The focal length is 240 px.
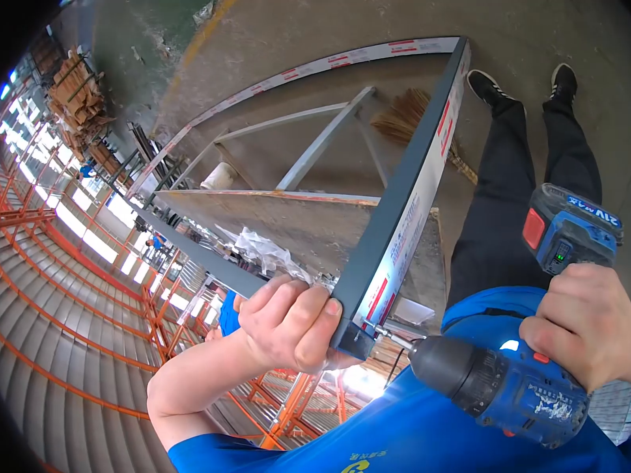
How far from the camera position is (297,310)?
16.2cm

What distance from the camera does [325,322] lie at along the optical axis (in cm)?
16.4

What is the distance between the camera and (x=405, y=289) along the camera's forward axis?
2.545 feet

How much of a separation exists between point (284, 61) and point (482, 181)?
118.6cm

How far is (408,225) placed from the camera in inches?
8.98

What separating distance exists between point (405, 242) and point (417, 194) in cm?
5.3

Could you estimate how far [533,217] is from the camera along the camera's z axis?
6.35 inches

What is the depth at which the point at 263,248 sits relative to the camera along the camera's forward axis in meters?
1.17

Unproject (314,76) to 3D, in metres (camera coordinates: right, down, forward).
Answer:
(-0.029, -0.872, 1.116)

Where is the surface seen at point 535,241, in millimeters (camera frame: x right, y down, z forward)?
(215, 2, 165)

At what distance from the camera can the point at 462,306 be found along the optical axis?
38.4 centimetres

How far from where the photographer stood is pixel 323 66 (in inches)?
38.56

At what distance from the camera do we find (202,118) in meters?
2.05

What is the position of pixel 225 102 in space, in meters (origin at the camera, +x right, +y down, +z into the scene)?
(-0.744, -1.064, 1.631)
